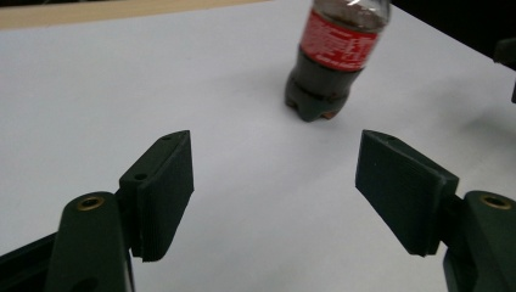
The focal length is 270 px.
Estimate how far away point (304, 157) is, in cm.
23.8
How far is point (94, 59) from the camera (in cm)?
26.9
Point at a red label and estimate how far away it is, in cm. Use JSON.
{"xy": [337, 46], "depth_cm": 20.9}
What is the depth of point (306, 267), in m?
0.178
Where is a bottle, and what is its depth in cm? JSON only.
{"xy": [346, 22], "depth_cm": 19.9}
